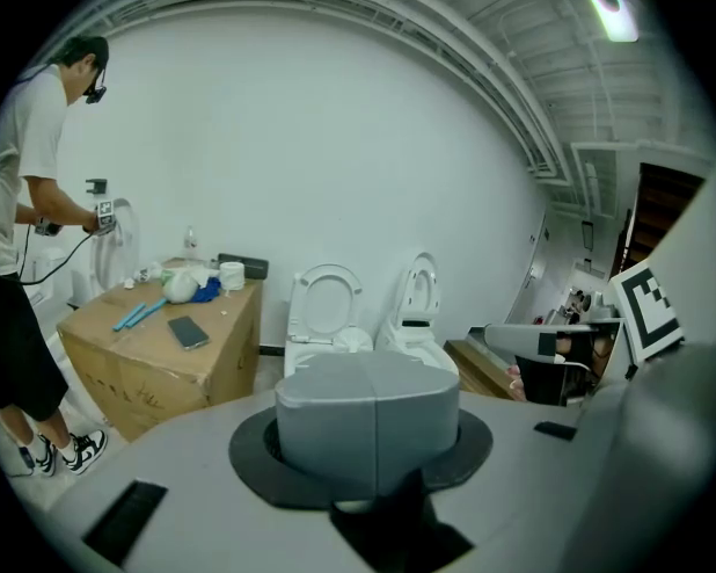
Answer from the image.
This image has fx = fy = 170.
depth of the point at [460, 311]: 168 cm
est. distance the point at [250, 209] to the point at [335, 202]: 48 cm
camera range to the point at [452, 200]: 121 cm
nearer to lens (the point at [464, 262] / the point at [335, 202]): The point at [335, 202]
